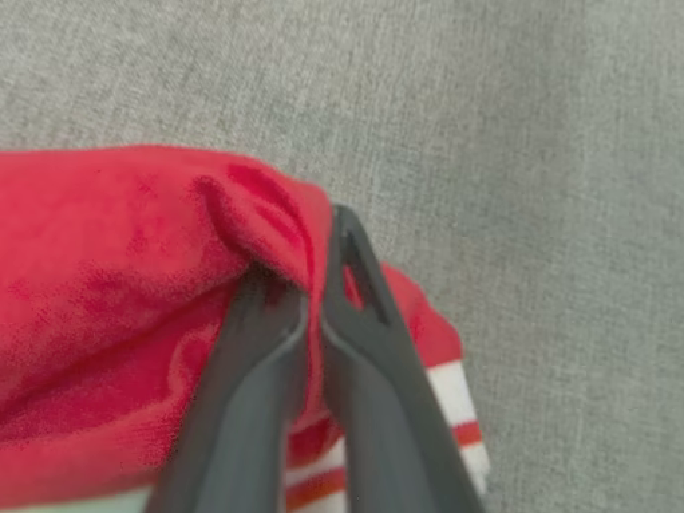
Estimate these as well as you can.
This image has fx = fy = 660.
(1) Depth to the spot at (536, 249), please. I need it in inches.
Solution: 7
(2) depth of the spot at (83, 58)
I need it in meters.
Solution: 0.14
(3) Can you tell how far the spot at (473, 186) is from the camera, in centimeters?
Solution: 16
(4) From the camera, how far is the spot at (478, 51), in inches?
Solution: 7
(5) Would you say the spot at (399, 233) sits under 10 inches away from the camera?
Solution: yep
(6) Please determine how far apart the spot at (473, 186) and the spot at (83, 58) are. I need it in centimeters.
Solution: 10
